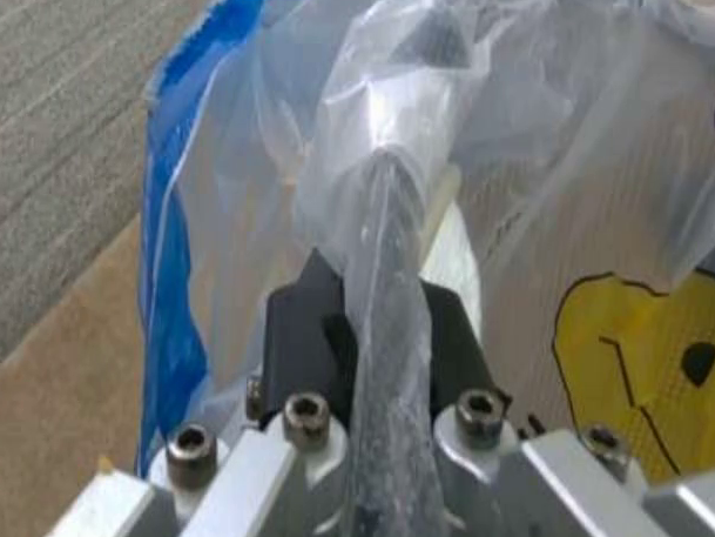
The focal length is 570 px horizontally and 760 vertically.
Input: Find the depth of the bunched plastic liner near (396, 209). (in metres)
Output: 0.116 m.
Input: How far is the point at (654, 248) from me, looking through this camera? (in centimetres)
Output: 20.4 cm.
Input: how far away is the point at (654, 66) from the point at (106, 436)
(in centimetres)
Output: 46.1 cm.
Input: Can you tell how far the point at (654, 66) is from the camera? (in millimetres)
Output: 175 mm.
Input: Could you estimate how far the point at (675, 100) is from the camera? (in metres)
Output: 0.182 m.
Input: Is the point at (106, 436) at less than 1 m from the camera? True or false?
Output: True.
